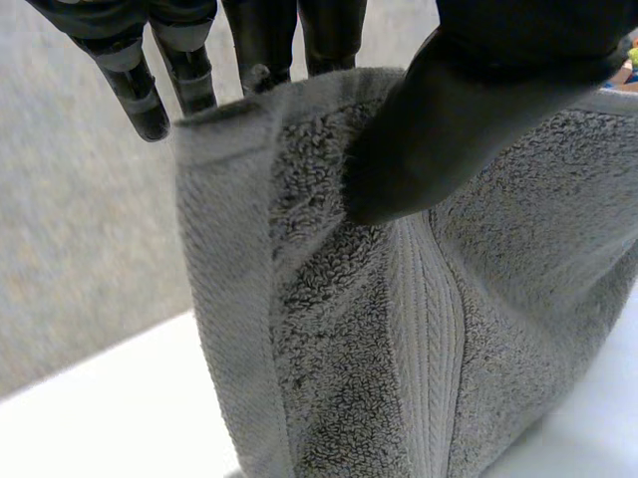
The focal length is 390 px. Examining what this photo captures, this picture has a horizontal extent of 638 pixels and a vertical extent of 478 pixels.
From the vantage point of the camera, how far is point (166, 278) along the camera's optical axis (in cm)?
72.0

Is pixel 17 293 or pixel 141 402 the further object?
pixel 17 293

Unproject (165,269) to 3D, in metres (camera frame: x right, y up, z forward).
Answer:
(-0.283, -0.050, 0.718)

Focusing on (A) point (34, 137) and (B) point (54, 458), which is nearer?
(B) point (54, 458)

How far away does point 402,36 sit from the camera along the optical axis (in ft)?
3.163

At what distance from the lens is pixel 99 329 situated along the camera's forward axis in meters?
0.667

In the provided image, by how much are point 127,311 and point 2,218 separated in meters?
0.234

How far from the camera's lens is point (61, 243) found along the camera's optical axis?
0.625 metres

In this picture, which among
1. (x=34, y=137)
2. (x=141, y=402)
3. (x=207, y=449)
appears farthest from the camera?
(x=34, y=137)

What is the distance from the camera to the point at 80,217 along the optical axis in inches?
25.04

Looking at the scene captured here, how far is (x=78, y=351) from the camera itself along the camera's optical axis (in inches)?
25.73

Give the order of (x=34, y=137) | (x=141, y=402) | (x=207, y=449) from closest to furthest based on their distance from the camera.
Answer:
1. (x=207, y=449)
2. (x=141, y=402)
3. (x=34, y=137)

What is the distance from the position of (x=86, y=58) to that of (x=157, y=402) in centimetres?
54.0

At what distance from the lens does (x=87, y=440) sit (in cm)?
43.4

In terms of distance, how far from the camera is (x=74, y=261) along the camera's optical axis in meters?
0.638

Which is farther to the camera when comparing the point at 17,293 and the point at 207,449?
the point at 17,293

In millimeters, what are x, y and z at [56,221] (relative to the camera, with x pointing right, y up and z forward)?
(-420, 33, 619)

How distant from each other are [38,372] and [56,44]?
0.519m

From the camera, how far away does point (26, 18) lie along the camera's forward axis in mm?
573

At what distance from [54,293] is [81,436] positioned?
27.7cm

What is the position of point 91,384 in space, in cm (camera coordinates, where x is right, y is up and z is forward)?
(-33.1, -20.7, 56.2)

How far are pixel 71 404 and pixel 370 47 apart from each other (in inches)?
35.70

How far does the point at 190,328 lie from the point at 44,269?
246mm
